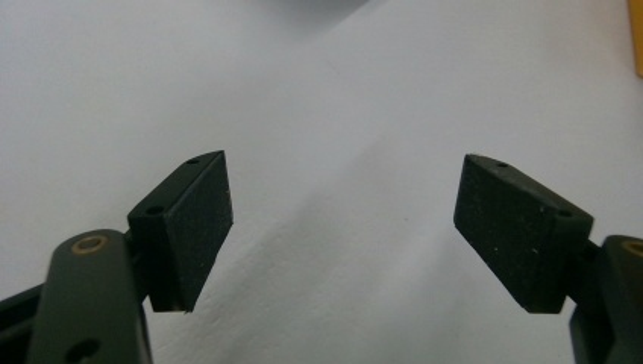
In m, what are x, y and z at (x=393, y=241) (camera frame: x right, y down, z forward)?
(0.032, 0.026, 0.145)

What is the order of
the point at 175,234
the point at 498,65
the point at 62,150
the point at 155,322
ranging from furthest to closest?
1. the point at 498,65
2. the point at 62,150
3. the point at 155,322
4. the point at 175,234

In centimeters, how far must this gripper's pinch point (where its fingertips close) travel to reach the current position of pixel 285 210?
5.1

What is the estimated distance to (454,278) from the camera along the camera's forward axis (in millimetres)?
140

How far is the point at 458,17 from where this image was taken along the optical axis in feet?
0.629

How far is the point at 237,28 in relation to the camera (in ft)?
0.612

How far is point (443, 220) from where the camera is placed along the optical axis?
0.149 meters

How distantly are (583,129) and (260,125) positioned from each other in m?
0.165

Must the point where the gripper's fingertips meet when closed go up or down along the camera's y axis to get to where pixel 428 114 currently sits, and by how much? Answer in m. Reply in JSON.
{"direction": "up", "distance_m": 0.030}

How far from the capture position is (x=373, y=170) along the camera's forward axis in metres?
0.157

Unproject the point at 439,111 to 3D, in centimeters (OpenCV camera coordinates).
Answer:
(6.0, -3.7, 16.9)

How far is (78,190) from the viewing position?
0.152 metres

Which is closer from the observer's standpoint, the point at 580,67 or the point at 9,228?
the point at 9,228

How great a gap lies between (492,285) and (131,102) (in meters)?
0.193

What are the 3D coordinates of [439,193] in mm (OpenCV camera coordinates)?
(55, 5, 153)

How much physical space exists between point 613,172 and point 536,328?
89mm

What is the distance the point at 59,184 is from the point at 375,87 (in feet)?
0.528

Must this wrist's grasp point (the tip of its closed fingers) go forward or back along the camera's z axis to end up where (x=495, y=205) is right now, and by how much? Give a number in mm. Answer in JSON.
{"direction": "back", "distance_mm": 19}

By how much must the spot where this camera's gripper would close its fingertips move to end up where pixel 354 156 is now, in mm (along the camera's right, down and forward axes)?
(11, -8, 52)

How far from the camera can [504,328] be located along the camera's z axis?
0.133 meters

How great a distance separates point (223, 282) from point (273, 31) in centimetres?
13.7

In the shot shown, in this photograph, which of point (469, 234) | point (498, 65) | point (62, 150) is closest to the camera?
point (469, 234)

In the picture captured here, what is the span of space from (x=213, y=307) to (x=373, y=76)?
136mm

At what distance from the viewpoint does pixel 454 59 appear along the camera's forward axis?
0.594 ft

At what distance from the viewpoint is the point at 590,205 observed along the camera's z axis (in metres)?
0.153

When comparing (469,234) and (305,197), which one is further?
(305,197)
